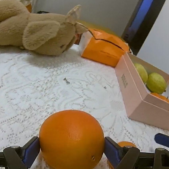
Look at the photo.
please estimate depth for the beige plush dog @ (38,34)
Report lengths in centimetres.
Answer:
Estimated at 28 cm.
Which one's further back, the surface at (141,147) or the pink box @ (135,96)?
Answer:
The pink box @ (135,96), it's more distant.
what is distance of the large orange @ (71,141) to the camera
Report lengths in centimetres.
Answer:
11 cm from the camera.
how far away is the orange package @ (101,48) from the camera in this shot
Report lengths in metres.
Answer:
0.41 m, roughly.
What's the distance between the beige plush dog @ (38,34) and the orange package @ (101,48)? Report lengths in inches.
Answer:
About 8 in apart.
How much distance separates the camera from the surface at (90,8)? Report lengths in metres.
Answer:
Roughly 1.72 m.
